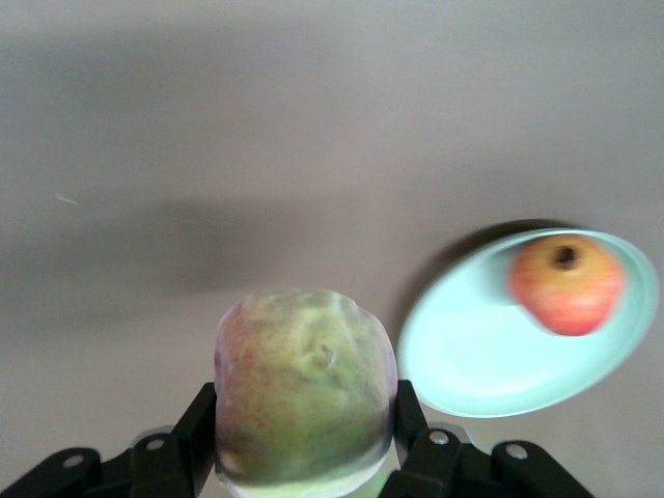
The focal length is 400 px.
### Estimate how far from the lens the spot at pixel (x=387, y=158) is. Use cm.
Roughly 28.0 cm

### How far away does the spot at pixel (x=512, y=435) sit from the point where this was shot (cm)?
Roughly 47.6 cm

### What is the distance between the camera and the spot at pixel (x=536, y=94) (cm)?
Roughly 26.5 cm

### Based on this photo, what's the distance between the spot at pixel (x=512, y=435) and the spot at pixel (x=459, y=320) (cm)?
Roughly 22.5 cm

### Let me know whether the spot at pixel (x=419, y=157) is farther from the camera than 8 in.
Yes

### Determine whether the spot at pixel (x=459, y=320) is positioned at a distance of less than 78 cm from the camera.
Yes

